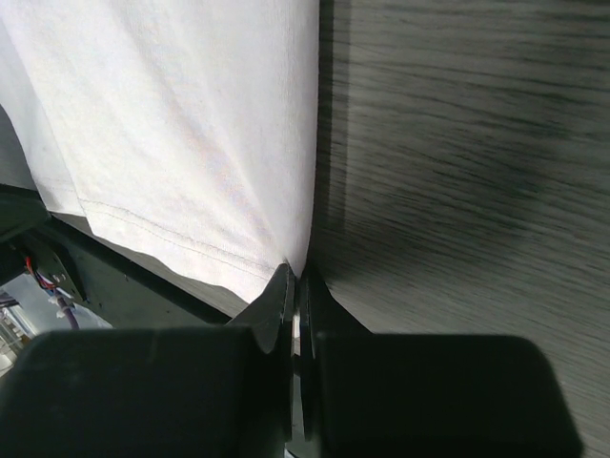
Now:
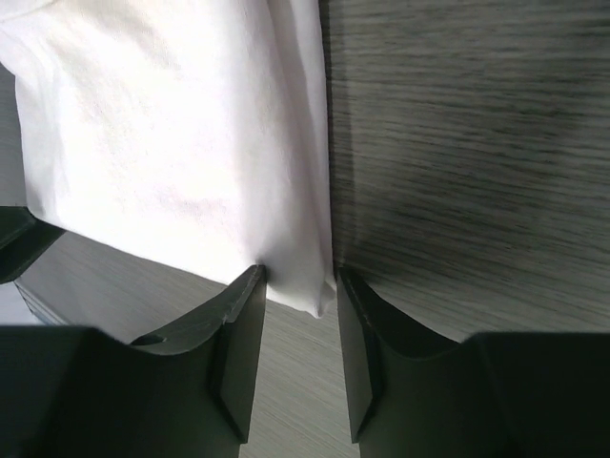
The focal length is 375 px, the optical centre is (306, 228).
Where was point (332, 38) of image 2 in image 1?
moved
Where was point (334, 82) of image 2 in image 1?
moved
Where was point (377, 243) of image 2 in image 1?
moved
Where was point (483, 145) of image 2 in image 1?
moved
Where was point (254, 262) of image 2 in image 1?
moved
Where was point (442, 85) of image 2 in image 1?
moved
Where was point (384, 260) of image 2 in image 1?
moved
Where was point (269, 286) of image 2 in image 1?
moved
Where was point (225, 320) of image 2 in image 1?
on the gripper
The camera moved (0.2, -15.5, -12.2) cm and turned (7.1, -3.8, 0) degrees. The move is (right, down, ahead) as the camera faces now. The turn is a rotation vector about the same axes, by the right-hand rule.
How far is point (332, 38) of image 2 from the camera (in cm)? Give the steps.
In image 1: it moved, so can't triangulate
Depth ≈ 10.8 cm
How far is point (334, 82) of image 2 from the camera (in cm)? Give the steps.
In image 1: it moved, so can't triangulate
Depth ≈ 11.5 cm
